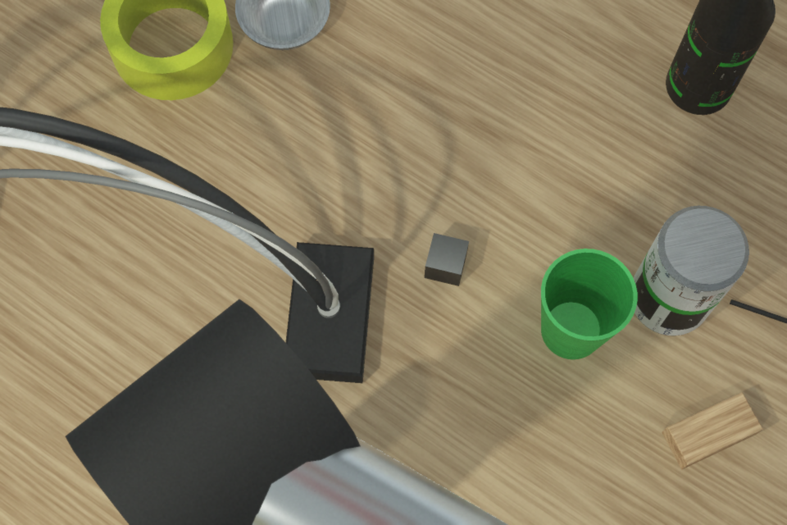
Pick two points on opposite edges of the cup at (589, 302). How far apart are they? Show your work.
Actual size ≈ 8.3 cm
Edges: (589, 248), (589, 354)
Apparent size = 354 − 248 = 106 px
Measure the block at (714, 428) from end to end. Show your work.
Actual size ≈ 7.0 cm
Edges: (670, 449), (753, 411)
Apparent size = √((753 − 670)² + (449 − 411)²) = 91 px
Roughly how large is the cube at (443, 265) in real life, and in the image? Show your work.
Actual size ≈ 3.7 cm
Edges: (440, 281), (451, 237)
Apparent size = √((451 − 440)² + (281 − 237)²) = 45 px
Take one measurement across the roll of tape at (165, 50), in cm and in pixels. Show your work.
Actual size ≈ 10.4 cm
Edges: (108, 50), (232, 50)
Apparent size = 232 − 108 = 124 px
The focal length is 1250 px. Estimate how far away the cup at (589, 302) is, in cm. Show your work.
Distance = focal length × actual size / apparent size = 1250 × 8.3 / 106 = 97.9 cm
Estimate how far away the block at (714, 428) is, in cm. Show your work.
Distance = focal length × actual size / apparent size = 1250 × 7.0 / 91 = 96.2 cm
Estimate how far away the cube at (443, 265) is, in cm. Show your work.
Distance = focal length × actual size / apparent size = 1250 × 3.7 / 45 = 102.8 cm
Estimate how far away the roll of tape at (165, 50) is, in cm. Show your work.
Distance = focal length × actual size / apparent size = 1250 × 10.4 / 124 = 104.8 cm
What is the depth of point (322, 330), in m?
0.98
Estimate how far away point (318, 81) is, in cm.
108.0
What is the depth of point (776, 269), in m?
1.02
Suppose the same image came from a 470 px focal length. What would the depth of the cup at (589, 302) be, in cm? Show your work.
Distance = focal length × actual size / apparent size = 470 × 8.3 / 106 = 36.8 cm
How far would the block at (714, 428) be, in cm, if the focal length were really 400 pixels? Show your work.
Distance = focal length × actual size / apparent size = 400 × 7.0 / 91 = 30.8 cm
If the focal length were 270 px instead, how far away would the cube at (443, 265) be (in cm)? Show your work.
Distance = focal length × actual size / apparent size = 270 × 3.7 / 45 = 22.2 cm
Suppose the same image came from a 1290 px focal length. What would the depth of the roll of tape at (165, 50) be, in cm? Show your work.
Distance = focal length × actual size / apparent size = 1290 × 10.4 / 124 = 108.2 cm
